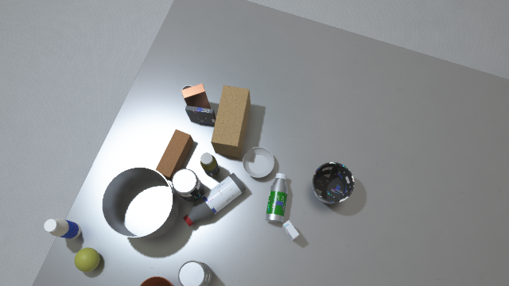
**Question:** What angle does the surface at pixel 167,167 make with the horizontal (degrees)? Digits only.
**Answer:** 0

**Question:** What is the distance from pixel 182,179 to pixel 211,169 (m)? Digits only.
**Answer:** 0.085

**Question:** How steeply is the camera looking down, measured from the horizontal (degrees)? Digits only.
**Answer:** 72

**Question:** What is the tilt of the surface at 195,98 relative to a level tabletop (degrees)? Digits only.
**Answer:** 89

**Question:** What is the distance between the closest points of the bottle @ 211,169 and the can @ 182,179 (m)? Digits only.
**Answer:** 0.025

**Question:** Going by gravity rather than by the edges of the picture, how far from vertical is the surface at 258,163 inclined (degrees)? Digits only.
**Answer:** 90

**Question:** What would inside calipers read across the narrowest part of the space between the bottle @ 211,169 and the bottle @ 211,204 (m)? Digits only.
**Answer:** 0.029

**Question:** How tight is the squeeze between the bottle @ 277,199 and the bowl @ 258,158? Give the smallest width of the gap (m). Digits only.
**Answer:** 0.015

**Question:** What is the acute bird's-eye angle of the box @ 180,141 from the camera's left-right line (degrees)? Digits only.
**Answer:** 67

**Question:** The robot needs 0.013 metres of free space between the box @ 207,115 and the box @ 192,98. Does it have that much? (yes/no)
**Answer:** No

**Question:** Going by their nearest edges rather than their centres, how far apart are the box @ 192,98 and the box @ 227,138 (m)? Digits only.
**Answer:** 0.040

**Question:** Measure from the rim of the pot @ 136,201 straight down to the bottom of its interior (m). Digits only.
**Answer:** 0.116

